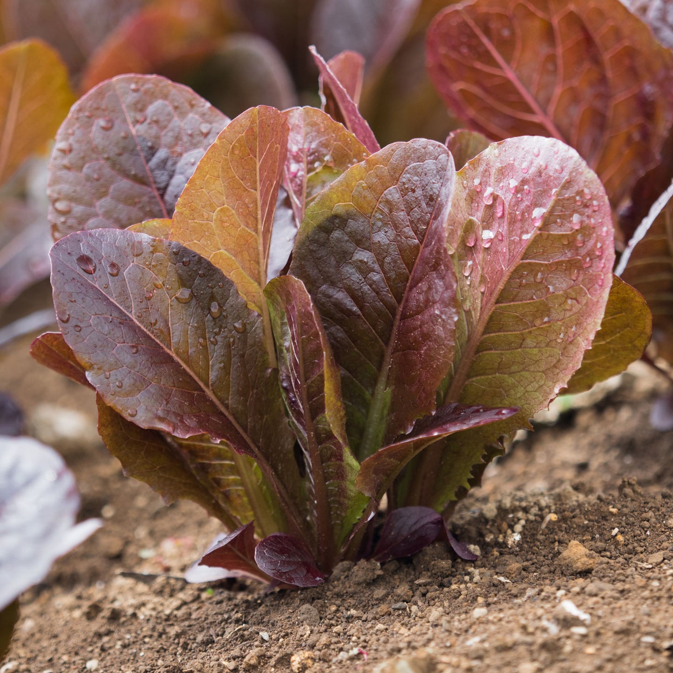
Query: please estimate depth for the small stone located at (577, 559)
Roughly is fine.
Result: 12 in
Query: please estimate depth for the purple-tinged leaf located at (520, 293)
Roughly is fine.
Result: 12 in
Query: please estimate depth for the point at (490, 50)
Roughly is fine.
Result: 15 in
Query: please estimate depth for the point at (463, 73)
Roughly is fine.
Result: 15 in
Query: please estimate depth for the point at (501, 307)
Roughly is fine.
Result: 12 in
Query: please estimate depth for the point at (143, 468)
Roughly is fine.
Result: 13 in
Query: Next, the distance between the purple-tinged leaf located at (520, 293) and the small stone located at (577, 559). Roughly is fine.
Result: 3 in
